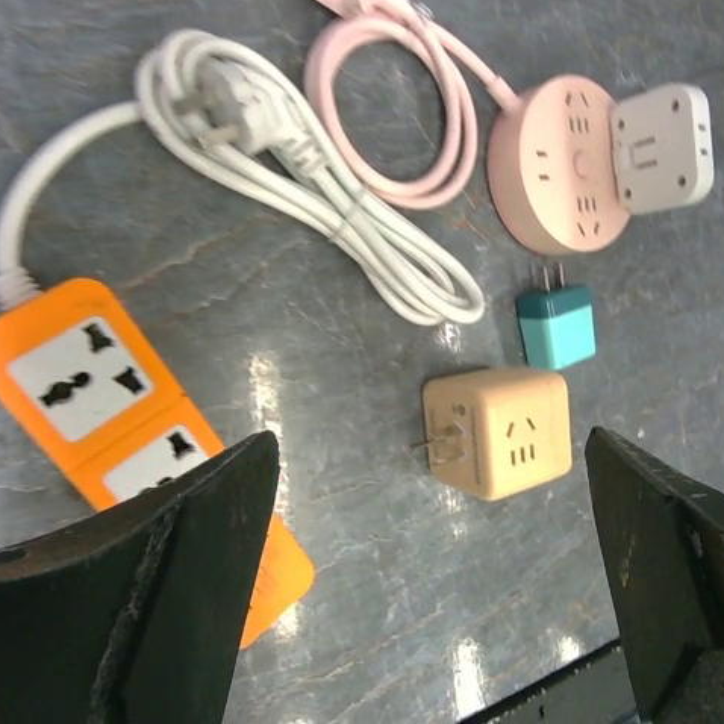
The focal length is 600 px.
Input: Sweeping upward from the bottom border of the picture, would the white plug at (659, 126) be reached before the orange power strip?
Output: no
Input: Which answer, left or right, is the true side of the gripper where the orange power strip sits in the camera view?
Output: left
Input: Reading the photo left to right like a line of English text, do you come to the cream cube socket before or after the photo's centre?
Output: after
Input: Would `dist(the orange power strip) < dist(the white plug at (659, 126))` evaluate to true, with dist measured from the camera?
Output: yes
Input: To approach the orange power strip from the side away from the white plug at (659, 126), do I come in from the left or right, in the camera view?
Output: left
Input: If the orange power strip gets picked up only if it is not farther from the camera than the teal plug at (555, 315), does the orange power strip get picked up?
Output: yes
